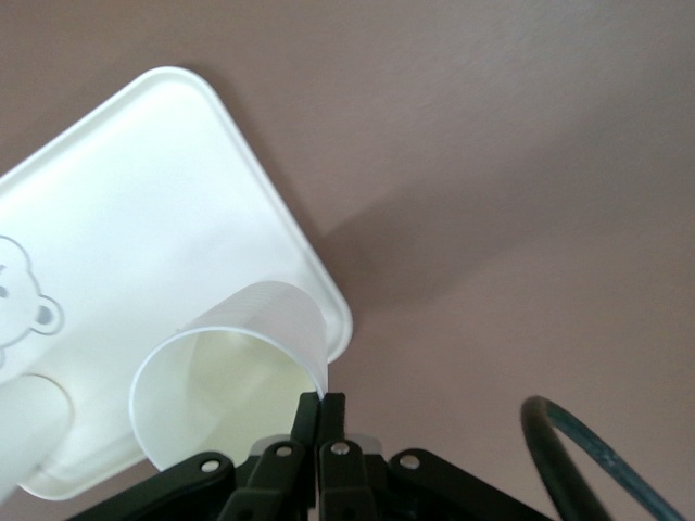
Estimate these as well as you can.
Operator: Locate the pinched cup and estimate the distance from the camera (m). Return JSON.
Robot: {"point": [234, 364], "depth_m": 0.218}
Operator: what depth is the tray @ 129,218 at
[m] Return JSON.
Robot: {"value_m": 0.282}
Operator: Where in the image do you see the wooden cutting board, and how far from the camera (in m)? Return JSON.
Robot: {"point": null, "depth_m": null}
